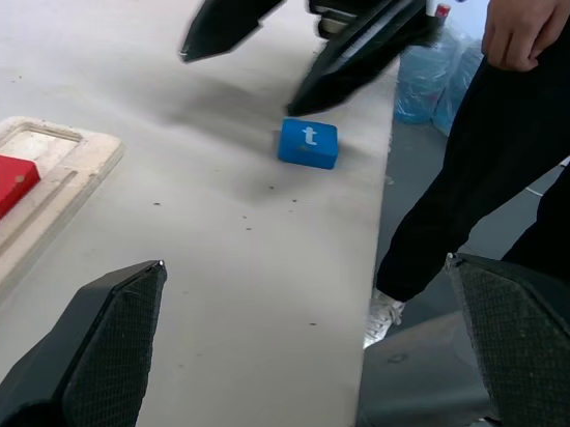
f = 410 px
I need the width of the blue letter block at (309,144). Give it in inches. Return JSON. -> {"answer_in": 1.2}
